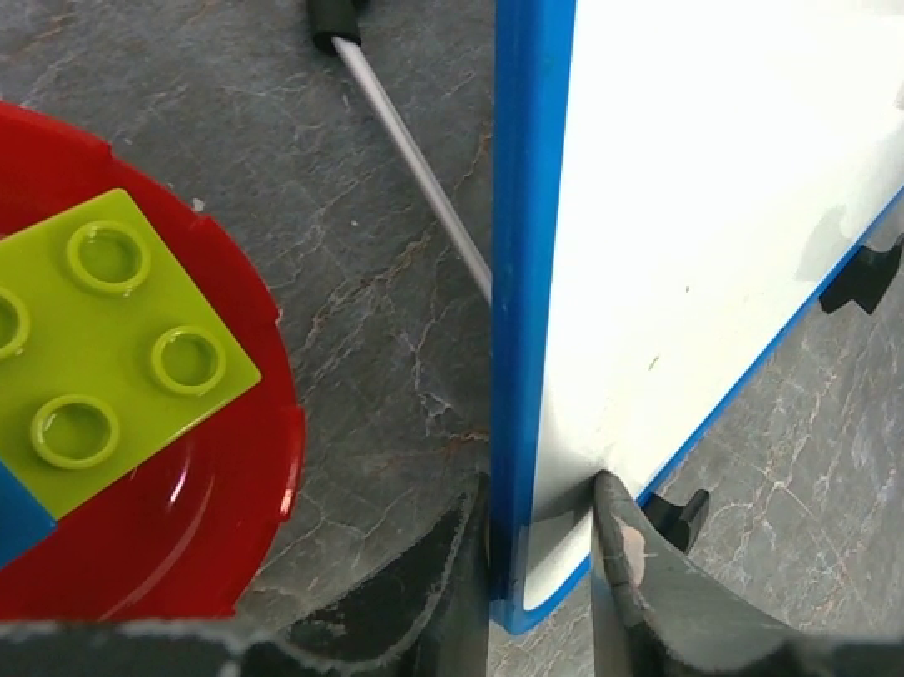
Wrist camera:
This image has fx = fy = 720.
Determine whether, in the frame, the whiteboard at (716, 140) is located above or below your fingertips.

Above.

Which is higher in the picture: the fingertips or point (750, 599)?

The fingertips.

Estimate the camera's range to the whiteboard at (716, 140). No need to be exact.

0.11 metres.

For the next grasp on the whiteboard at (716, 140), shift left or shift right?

Right.

